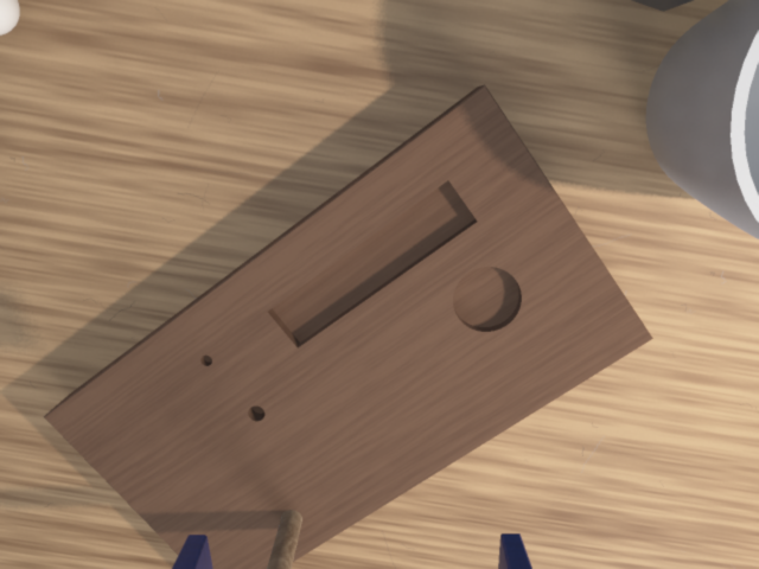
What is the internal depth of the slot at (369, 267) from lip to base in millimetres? 6 millimeters.
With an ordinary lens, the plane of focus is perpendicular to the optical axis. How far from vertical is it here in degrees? 74°.
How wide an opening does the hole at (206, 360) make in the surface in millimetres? 5 millimeters.
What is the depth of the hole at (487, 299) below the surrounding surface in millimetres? 5 millimeters.
